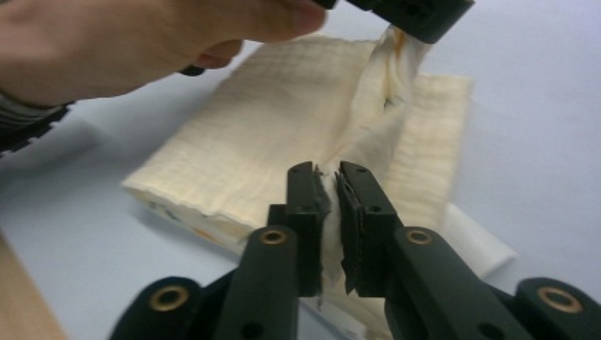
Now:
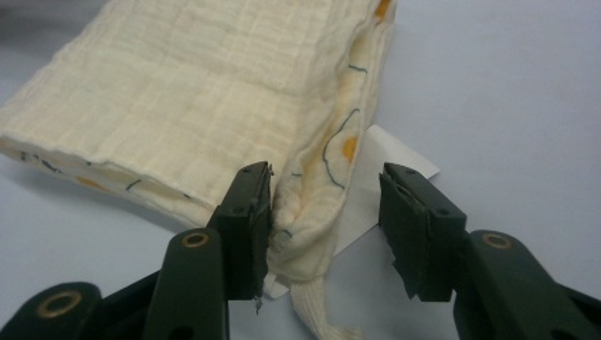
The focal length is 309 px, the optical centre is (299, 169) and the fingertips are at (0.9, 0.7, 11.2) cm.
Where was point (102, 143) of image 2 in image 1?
[215, 199]
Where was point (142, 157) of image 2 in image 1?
[242, 209]
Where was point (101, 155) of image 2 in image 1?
[213, 208]
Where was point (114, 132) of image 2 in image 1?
[224, 189]
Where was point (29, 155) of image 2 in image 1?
[156, 204]
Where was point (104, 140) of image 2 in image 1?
[216, 196]
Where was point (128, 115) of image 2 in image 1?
[232, 176]
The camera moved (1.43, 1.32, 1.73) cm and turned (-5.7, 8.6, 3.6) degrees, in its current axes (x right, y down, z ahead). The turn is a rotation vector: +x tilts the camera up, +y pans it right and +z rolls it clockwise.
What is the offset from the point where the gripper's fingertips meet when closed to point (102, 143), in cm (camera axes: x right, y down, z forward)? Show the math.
Same point in image 1: (215, 199)
Lens distortion: small
Without the rotation = (215, 199) rotated by (5.7, -8.6, -3.6) degrees = (165, 176)
Shift in x = 165 − 102 = 63 px
Pixels from centre = 165 − 299 = -134 px
Depth = (focal length × move right − pixels from centre × move ahead) ÷ shift = (309 × 1.43 − (-134) × 1.73) ÷ 63 = (441.87 − (-231.82)) ÷ 63 = 673.69 ÷ 63 = 10.7 cm
Right of the camera = (x − centre x) × depth ÷ focal length = (102 − 299) × 10.7 ÷ 309 = -6.8 cm
Down from the camera = (y − centre y) × depth ÷ focal length = (143 − 169) × 10.7 ÷ 309 = -0.9 cm
From the fingertips = (right, down, depth) − fingertips = (-6.8, -0.9, 10.7) − (0.9, 0.7, 11.2) = (-7.7, -1.6, -0.5) cm
Between the fingers? no
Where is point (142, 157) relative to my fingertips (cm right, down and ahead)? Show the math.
Same point in image 1: (242, 209)
Lens distortion: small
Without the rotation = (242, 209) rotated by (5.7, -8.6, -3.6) degrees = (195, 184)
Shift in x = 195 − 142 = 53 px
Pixels from centre = 195 − 299 = -104 px
Depth = (focal length × move right − pixels from centre × move ahead) ÷ shift = (309 × 1.43 − (-104) × 1.73) ÷ 53 = (441.87 − (-179.92)) ÷ 53 = 621.79 ÷ 53 = 11.7 cm
Right of the camera = (x − centre x) × depth ÷ focal length = (142 − 299) × 11.7 ÷ 309 = -5.9 cm
Down from the camera = (y − centre y) × depth ÷ focal length = (157 − 169) × 11.7 ÷ 309 = -0.5 cm
From the fingertips = (right, down, depth) − fingertips = (-5.9, -0.5, 11.7) − (0.9, 0.7, 11.2) = (-6.8, -1.2, 0.5) cm
Between the fingers? no
